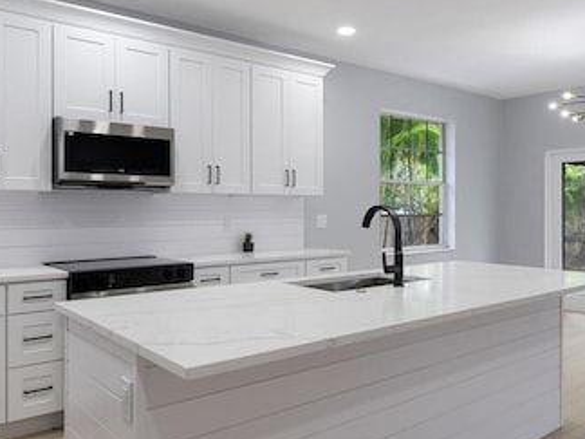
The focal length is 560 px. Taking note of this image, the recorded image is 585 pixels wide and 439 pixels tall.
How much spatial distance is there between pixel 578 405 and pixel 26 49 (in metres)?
4.10

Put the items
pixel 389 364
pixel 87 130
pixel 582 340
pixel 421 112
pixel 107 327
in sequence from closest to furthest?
pixel 107 327 → pixel 389 364 → pixel 87 130 → pixel 582 340 → pixel 421 112

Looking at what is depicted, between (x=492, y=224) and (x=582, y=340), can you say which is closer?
(x=582, y=340)

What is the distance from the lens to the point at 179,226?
14.6 ft

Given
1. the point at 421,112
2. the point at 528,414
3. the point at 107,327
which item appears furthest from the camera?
the point at 421,112

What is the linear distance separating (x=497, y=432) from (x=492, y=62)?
12.4ft

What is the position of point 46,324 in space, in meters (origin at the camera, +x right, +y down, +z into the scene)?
(-1.39, 0.59, 3.34)

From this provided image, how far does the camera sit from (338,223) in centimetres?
550

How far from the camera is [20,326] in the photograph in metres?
3.26

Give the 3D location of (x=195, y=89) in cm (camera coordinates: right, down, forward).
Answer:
(-70, -96, 416)

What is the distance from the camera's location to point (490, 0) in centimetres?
376

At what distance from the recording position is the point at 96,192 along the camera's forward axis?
4.01 meters

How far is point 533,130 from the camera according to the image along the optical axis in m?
6.91

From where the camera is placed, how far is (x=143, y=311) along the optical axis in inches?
79.8

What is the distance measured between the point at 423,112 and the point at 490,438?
13.7 feet

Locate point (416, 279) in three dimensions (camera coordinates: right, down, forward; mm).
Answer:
(636, 301, 2862)

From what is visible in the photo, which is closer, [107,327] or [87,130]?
[107,327]

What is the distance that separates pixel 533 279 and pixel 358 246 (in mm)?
2867

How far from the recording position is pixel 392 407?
229 centimetres

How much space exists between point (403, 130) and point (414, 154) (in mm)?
319

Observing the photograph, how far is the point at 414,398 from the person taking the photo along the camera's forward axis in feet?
7.80

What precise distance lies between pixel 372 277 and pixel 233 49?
7.58 feet
